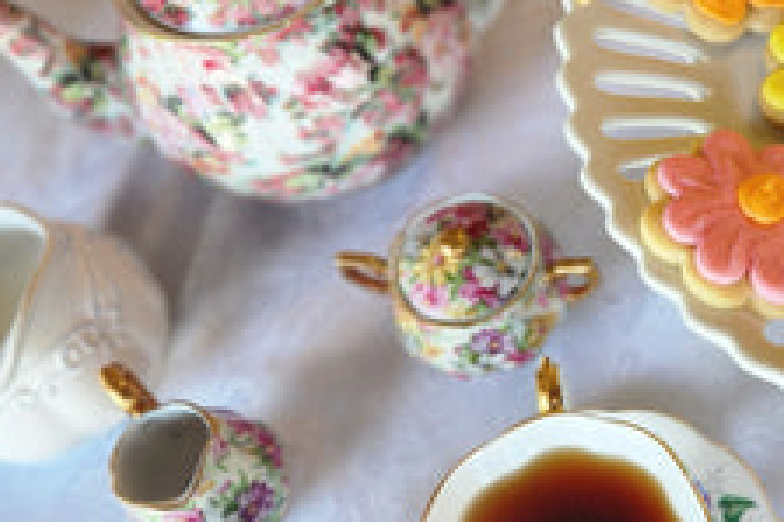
Check whether the distance from the camera to the spot at pixel (x=771, y=239) is below 30 centimeters. True or false? false
the depth at the sugar bowl in cm? Just the number. 69.7
The floral teapot is how far from the camera in cm? Just the number. 69.6
Compute the depth of the small cream jug at (x=1, y=320) in camera coordinates. [cm] Just the number. 72.4
What is the Euclidean distance between the small cream jug at (x=1, y=320) and the floral teapot at (x=281, y=19) in cm? Just the number. 14.6
